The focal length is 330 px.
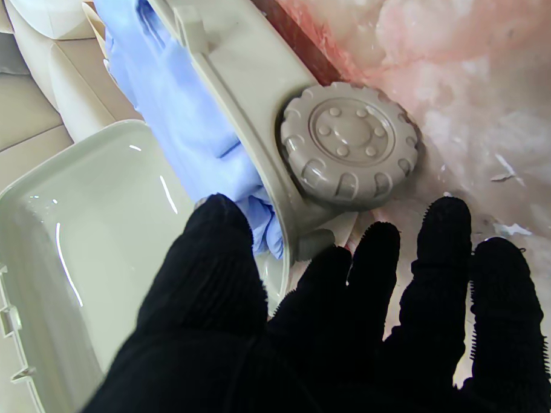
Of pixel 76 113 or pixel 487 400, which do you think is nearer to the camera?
pixel 487 400

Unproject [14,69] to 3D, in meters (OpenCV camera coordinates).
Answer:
(-0.448, -0.235, 0.607)

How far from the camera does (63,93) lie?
0.60 metres

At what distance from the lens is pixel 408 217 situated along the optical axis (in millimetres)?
170

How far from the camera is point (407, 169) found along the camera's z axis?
0.425 ft

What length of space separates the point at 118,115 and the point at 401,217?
1.848 ft

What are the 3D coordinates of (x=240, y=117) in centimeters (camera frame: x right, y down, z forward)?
(-1.3, -3.4, 12.8)

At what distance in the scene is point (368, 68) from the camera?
15.2cm

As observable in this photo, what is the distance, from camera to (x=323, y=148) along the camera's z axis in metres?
0.12

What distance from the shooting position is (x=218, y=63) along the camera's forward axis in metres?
0.14

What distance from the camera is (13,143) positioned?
1.819 ft

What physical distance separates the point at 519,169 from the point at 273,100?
3.76 inches

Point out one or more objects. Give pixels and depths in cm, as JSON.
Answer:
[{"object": "wheel", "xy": [349, 144], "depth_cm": 12.6}]

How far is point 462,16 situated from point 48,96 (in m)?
0.68

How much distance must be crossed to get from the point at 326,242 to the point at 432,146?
0.06 meters

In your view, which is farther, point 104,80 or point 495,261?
point 104,80

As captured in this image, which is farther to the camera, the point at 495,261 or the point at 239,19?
the point at 239,19

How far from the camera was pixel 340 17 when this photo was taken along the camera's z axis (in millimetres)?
155
